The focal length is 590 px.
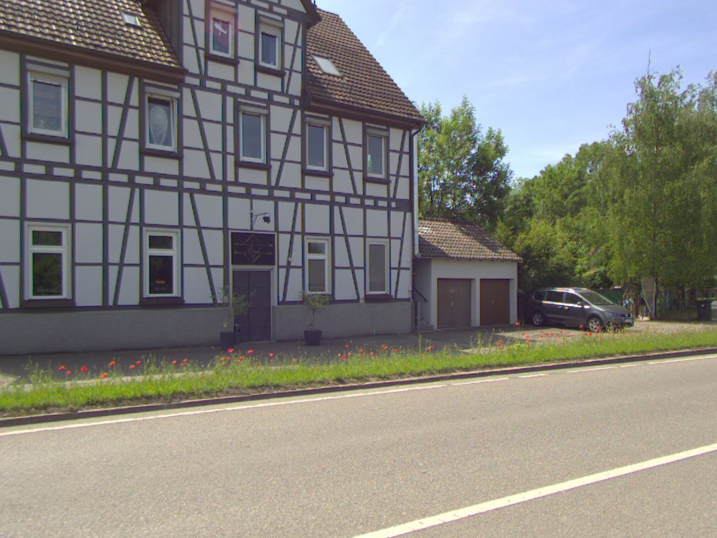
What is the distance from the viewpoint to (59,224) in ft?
52.7

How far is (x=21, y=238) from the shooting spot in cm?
1545

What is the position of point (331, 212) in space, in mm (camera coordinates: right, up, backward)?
(-1024, 2007, -21936)

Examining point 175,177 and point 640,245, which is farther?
point 640,245

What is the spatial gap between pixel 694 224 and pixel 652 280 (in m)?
3.78

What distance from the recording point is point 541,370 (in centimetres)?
972

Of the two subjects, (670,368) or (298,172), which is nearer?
(670,368)

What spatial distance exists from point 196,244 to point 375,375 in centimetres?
1155

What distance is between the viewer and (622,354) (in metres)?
11.8

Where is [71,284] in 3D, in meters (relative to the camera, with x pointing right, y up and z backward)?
(-8.02, -0.43, -16.18)

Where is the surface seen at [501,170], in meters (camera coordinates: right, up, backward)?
(8.07, 5.38, -34.00)

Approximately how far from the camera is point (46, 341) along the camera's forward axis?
51.3 feet

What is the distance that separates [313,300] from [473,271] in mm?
10386

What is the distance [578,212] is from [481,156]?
26948mm

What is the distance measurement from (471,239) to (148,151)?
15.9 metres

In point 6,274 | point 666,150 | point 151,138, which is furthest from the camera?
point 666,150

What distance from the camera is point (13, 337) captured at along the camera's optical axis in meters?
15.1

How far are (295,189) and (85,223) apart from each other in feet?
23.6

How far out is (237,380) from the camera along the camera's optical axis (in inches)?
292

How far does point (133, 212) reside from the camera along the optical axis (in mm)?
17303

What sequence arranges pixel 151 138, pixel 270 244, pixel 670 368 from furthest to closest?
pixel 270 244 → pixel 151 138 → pixel 670 368

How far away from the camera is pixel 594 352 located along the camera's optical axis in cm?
1161

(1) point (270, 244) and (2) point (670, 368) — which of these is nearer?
(2) point (670, 368)
